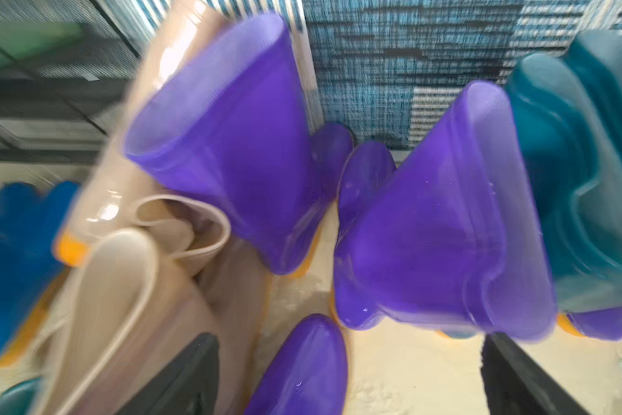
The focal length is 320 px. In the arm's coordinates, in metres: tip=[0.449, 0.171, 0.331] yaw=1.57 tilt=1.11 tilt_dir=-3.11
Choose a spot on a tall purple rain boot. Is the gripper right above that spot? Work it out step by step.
Tall purple rain boot: at (220, 140)
Going straight down, the gripper lands at: (372, 411)
Gap right in the image: about -0.103 m
Gap up in the image: about 0.142 m
Image right, in the arm's axes = (cos(yaw), sin(yaw)) = (cos(1.57), sin(1.57)) = (0.001, 1.000)
Image up, in the arm's axes = (-sin(yaw), cos(yaw)) = (-1.000, 0.001)
Move = gap right * image right + gap up * image up = -0.103 * (0.001, 1.000) + 0.142 * (-1.000, 0.001) = (-0.142, -0.103) m
New position = tip + move = (0.449, 0.171) + (-0.142, -0.103) = (0.307, 0.068) m
Length of the move = sqrt((-0.142)^2 + (-0.103)^2) = 0.175 m
Lined up (within 0.02 m)? 0.175 >= 0.02, so no
